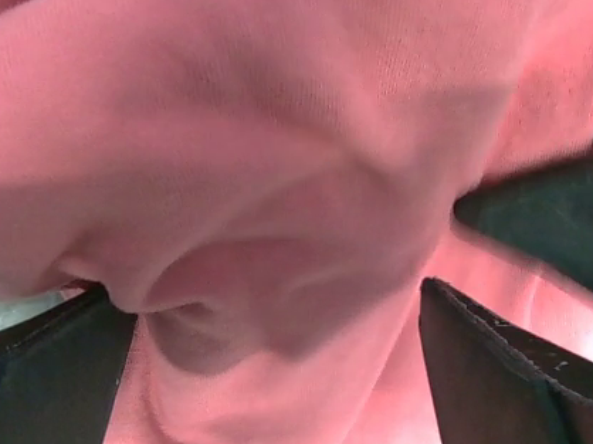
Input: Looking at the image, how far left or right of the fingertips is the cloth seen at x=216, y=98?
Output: 0.9 cm left
